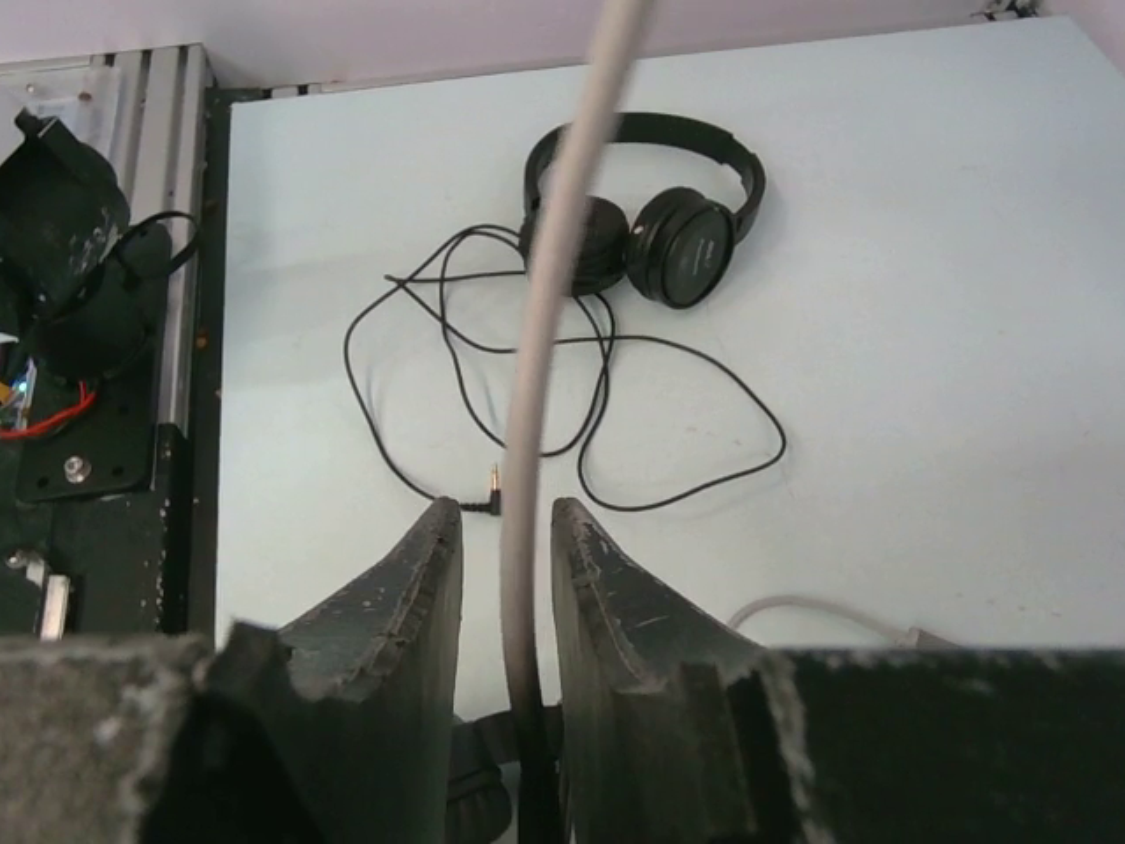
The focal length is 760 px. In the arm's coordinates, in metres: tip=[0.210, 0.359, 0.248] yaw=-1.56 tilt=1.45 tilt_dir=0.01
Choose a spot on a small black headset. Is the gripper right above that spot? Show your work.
Small black headset: at (674, 254)
Where the gripper would land: (509, 714)
Offset right in the picture ≈ 0.097 m
Offset up in the picture ≈ 0.251 m
Picture right, in the arm's axes = (cos(yaw), sin(yaw)) = (cos(-1.56), sin(-1.56)) = (0.011, -1.000)
Picture up, in the arm's axes = (-sin(yaw), cos(yaw)) = (1.000, 0.011)
Move = offset right · picture right + offset up · picture up = 0.097 · (0.011, -1.000) + 0.251 · (1.000, 0.011) = (0.252, -0.094) m
Goal = tip + move = (0.210, 0.359) + (0.252, -0.094) = (0.462, 0.265) m
Length of the move = √(0.252² + (-0.094)²) = 0.269 m
Lined up (within 0.02 m)? 0.269 ≥ 0.02, so no
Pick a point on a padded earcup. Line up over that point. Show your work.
Padded earcup: at (607, 229)
Where the gripper would land: (509, 714)
Offset right in the picture ≈ 0.060 m
Offset up in the picture ≈ 0.274 m
Picture right, in the arm's axes = (cos(yaw), sin(yaw)) = (cos(-1.56), sin(-1.56)) = (0.011, -1.000)
Picture up, in the arm's axes = (-sin(yaw), cos(yaw)) = (1.000, 0.011)
Move = offset right · picture right + offset up · picture up = 0.060 · (0.011, -1.000) + 0.274 · (1.000, 0.011) = (0.275, -0.057) m
Goal = tip + move = (0.210, 0.359) + (0.275, -0.057) = (0.485, 0.302) m
Length of the move = √(0.275² + (-0.057)²) = 0.281 m
Lined up to begin with (within 0.02 m)? 0.281 ≥ 0.02, so no
